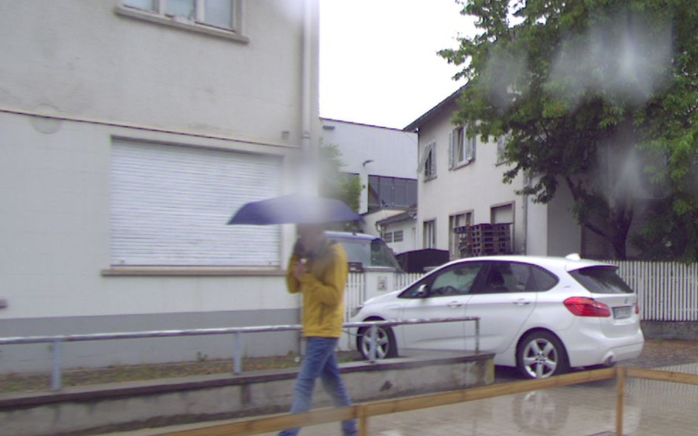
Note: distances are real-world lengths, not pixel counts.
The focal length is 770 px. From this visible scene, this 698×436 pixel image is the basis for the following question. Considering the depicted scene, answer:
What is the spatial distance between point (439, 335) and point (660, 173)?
5.97 m

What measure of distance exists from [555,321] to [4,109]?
6.92m

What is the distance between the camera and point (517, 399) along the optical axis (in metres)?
7.73

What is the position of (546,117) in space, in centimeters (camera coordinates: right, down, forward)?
(447, -219, 1712)

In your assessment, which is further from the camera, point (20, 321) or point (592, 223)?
point (592, 223)

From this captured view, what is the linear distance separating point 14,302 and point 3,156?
5.46ft

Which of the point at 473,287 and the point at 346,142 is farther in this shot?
the point at 346,142

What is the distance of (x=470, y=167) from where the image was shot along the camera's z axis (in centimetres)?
2478

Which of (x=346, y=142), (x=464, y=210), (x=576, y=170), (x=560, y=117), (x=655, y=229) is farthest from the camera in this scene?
(x=346, y=142)

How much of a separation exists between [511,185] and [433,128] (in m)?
8.80

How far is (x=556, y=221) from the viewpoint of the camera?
18445 millimetres

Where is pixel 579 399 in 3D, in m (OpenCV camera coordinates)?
(2.48, 1.87, 7.93)

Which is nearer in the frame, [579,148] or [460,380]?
[460,380]

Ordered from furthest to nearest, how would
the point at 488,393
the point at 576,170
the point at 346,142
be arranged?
the point at 346,142 > the point at 576,170 > the point at 488,393

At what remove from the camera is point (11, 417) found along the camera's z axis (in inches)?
244

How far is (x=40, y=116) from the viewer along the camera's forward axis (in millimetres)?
10382

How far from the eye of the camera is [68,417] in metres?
6.37

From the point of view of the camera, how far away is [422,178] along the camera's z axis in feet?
102

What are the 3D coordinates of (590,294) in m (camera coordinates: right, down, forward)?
(2.90, 0.87, 8.89)

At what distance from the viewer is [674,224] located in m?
15.0

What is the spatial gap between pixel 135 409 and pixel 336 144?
149 feet

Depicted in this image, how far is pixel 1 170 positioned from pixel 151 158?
5.78 ft

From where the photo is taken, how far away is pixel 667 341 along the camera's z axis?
13.7 m
